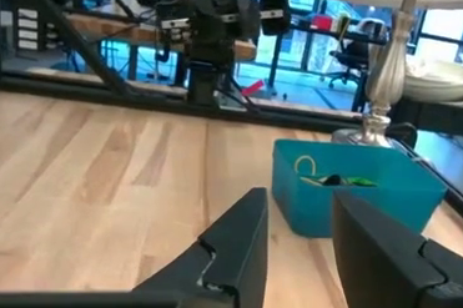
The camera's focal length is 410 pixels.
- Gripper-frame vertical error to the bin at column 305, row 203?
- 15.3 centimeters down.
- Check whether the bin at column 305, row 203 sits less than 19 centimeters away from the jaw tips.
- No.
